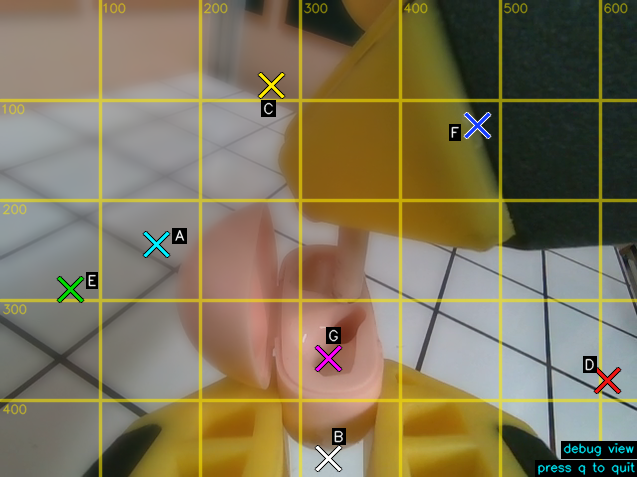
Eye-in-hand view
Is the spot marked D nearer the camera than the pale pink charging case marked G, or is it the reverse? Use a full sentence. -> In this photo, of the spot marked D and the pale pink charging case marked G, the one closer to the camera is the pale pink charging case marked G.
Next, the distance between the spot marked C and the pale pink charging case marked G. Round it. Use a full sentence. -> Measured in 3D, the distance from the spot marked C to the pale pink charging case marked G is 70 centimeters.
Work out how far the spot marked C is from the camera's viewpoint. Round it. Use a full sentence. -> The z-distance from the camera to the spot marked C is 70 centimeters.
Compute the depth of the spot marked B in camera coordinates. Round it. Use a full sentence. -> The distance from the camera to the spot marked B is 23 centimeters.
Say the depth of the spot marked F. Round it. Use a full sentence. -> Along the camera's viewing axis, the spot marked F is 5 centimeters out.
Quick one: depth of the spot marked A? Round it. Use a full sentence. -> Looking through the camera, the spot marked A is about 33 centimeters away.
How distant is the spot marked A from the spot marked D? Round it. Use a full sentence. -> The spot marked D and the spot marked A are 40 centimeters apart.
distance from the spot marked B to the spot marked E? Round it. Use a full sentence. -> Between the spot marked B and the spot marked E, the distance is 21 centimeters.
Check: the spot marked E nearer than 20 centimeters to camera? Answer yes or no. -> No
